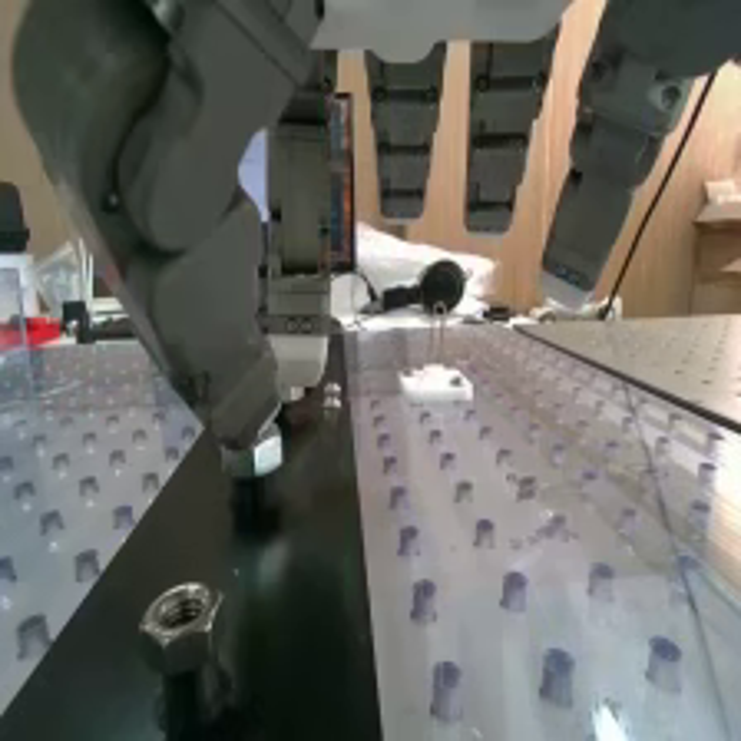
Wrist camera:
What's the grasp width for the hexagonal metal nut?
0.013m
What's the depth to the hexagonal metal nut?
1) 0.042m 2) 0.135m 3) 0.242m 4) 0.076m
4)
